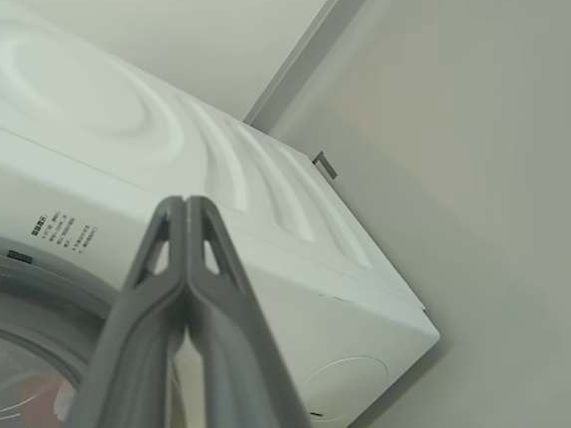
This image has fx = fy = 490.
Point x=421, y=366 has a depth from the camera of 59.3 cm.
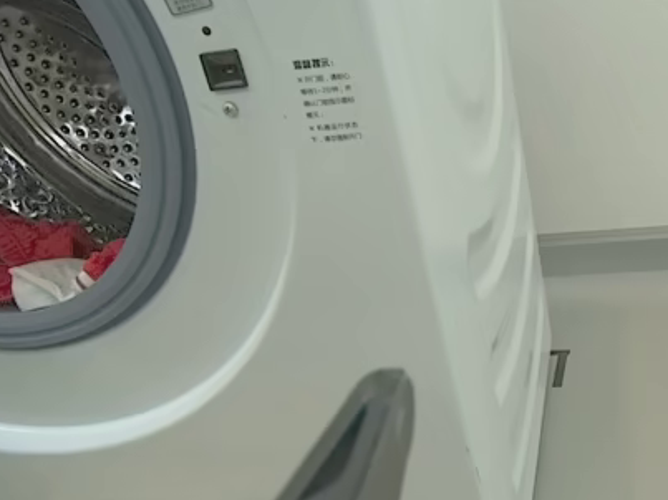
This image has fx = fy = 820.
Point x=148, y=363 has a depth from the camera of 58.4 cm.
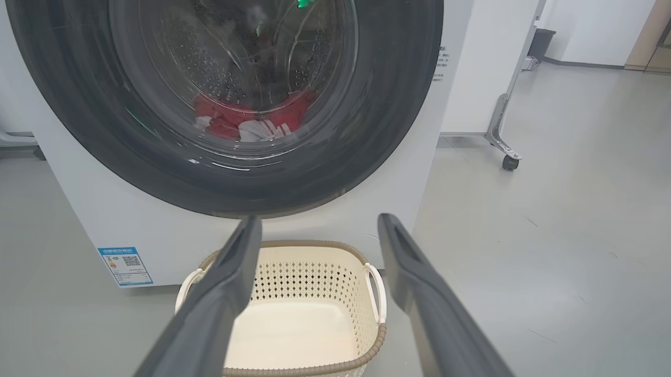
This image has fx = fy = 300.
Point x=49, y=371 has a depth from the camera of 42.6 cm.
